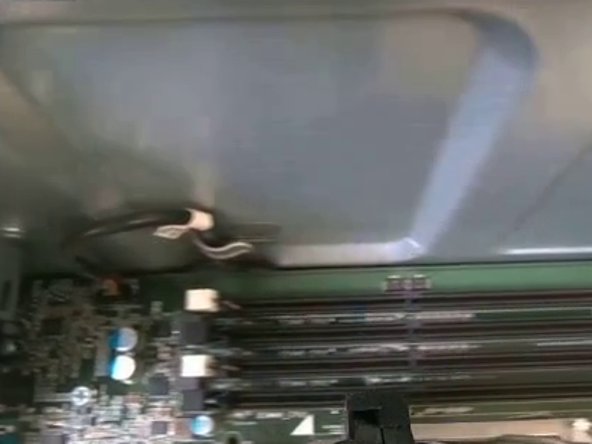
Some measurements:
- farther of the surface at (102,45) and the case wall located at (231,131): the case wall located at (231,131)
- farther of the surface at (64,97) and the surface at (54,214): the surface at (54,214)
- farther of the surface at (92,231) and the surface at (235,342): the surface at (235,342)
